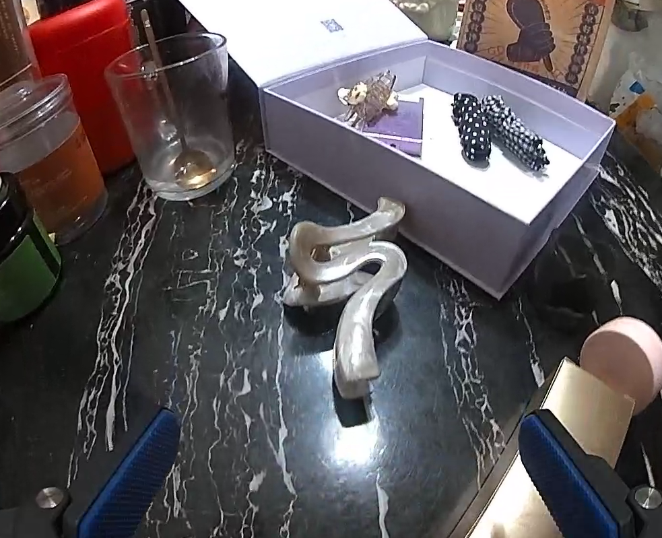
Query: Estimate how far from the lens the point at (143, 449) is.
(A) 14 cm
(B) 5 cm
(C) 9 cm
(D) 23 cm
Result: C
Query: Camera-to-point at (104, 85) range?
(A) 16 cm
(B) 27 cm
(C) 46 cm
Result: B
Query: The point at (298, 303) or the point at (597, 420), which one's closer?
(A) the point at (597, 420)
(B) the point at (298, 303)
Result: A
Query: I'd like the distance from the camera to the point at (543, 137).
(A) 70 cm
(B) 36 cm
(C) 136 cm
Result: B
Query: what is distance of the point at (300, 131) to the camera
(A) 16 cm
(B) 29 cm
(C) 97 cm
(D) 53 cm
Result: B
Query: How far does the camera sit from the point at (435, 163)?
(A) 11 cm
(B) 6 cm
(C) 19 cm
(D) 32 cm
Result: D
